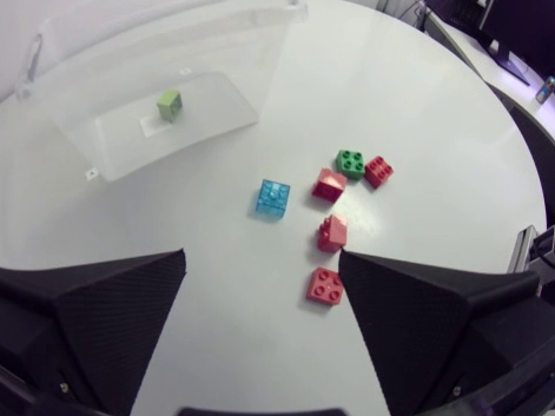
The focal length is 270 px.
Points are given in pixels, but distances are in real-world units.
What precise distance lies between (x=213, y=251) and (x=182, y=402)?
16.5cm

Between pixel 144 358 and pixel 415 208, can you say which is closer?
pixel 144 358

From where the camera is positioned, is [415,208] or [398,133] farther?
[398,133]

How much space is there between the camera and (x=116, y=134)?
0.227 meters

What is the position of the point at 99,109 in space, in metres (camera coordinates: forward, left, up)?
(0.185, 0.156, 0.085)

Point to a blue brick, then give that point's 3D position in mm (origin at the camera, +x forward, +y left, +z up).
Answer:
(272, 197), at (287, 5, 11)

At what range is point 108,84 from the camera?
0.167 metres

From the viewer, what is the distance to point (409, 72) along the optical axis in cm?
50.4

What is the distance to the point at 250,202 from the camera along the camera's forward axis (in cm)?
30.3

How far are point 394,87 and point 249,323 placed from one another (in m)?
0.484

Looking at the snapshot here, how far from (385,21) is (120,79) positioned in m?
0.825

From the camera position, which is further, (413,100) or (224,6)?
(413,100)

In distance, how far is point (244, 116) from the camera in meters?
0.332

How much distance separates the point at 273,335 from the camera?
0.243m

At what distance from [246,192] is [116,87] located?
0.183 meters

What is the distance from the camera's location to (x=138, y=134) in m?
0.249

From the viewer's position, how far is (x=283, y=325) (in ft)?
0.816

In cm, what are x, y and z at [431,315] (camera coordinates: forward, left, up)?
(5.3, -3.7, -2.6)
